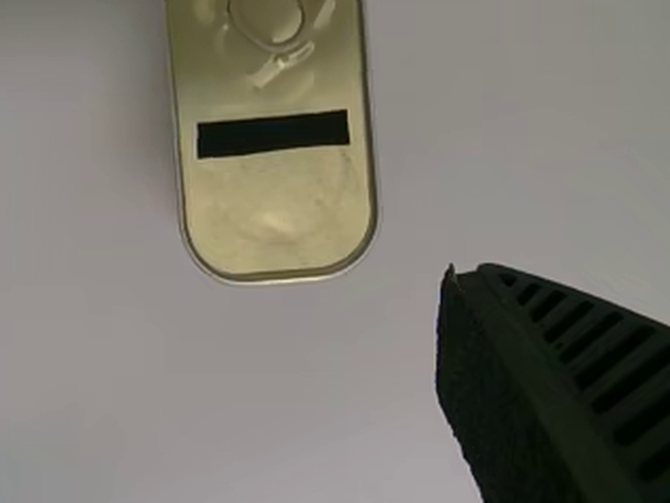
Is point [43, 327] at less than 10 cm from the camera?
nope
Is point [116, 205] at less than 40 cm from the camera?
yep
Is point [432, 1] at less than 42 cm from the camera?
yep
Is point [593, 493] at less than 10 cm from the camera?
yep
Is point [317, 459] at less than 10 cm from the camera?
nope
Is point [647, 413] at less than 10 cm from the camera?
yep
